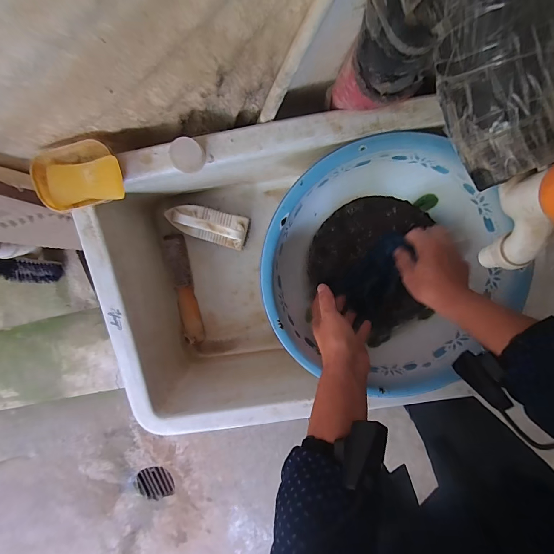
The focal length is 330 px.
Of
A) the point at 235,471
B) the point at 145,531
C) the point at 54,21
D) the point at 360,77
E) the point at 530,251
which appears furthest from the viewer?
the point at 145,531

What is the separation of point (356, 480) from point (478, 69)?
320mm

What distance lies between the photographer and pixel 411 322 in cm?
56.2

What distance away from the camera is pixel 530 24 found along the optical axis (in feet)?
0.52

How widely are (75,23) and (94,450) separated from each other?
1663mm

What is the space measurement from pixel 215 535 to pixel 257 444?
21.72 inches

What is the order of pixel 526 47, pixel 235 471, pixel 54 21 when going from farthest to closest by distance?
1. pixel 235 471
2. pixel 54 21
3. pixel 526 47

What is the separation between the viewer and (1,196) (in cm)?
47.1

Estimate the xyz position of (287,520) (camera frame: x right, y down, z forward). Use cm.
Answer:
(0.9, 23.1, 29.4)

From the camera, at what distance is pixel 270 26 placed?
295 mm

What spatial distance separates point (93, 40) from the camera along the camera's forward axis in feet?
0.85

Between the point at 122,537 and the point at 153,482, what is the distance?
40.1 centimetres

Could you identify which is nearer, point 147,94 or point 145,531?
point 147,94

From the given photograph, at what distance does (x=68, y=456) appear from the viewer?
4.721ft

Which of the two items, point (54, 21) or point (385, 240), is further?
point (385, 240)

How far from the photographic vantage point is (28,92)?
30.2cm

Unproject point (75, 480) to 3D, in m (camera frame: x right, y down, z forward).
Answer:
(-0.914, 0.929, 1.441)

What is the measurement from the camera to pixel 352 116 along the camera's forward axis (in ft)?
1.38

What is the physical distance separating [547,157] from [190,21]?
24.4 cm

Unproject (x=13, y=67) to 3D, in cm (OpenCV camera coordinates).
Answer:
(-19.9, -15.6, 26.6)

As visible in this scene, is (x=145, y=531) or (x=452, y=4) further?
(x=145, y=531)

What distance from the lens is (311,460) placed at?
0.33 metres

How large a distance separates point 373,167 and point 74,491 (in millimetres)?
1807
